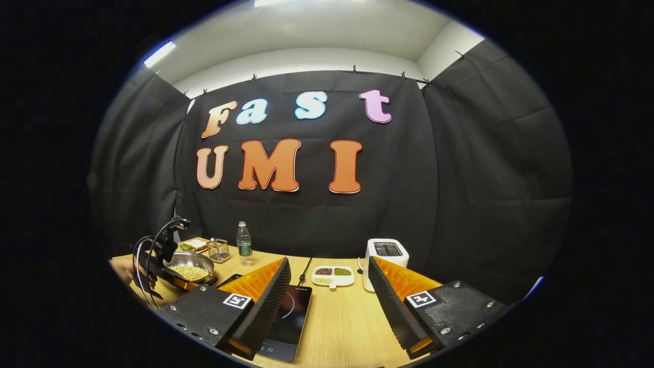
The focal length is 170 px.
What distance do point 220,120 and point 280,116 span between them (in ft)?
1.481

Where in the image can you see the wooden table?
(347,326)

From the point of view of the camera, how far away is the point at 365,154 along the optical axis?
75.0cm

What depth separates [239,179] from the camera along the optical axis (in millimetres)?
778

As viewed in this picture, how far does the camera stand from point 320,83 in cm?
79.5

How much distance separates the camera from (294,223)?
768 mm

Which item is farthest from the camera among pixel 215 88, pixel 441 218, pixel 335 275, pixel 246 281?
pixel 215 88

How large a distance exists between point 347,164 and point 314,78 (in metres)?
0.679

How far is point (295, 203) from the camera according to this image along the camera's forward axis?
0.763m

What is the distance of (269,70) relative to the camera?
97.8cm

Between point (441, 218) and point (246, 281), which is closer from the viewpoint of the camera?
point (246, 281)

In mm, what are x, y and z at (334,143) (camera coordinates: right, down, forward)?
(34, -235, 753)

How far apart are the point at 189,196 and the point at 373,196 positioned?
114.2 cm

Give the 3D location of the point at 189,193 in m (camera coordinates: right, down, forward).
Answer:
(-0.925, 0.045, 0.804)

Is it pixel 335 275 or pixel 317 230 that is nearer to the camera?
pixel 335 275

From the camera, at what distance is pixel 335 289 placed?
43.5 centimetres

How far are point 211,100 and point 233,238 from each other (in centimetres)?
116.9

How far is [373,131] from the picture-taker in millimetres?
751
